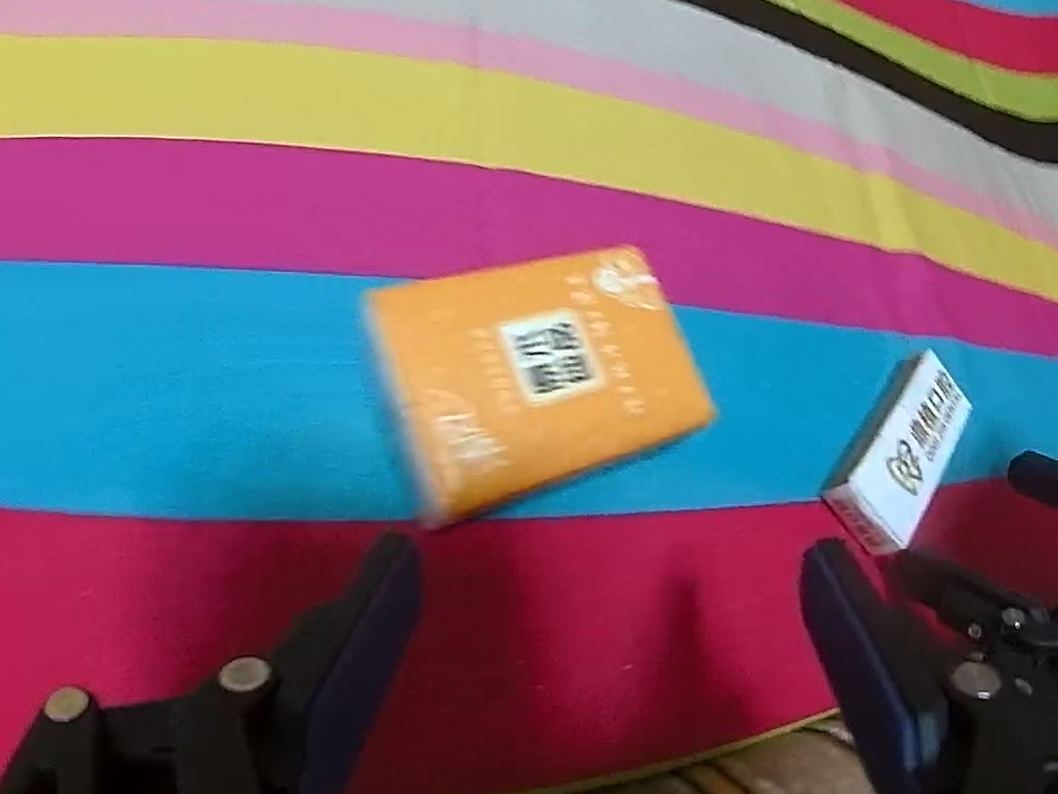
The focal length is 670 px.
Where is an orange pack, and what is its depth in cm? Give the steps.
Pixel: (528, 376)
Edges: (513, 266), (571, 475)
Span in the image = √((571 - 513)² + (475 - 266)²) = 217 px
Actual span ≈ 4.9 cm
Distance = focal length · actual span / span in the image = 670 · 4.9 / 217 = 15.1 cm
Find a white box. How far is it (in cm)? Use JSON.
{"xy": [880, 490], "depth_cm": 19.2}
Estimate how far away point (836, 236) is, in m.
0.26
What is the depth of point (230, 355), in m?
0.14
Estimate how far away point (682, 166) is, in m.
0.23
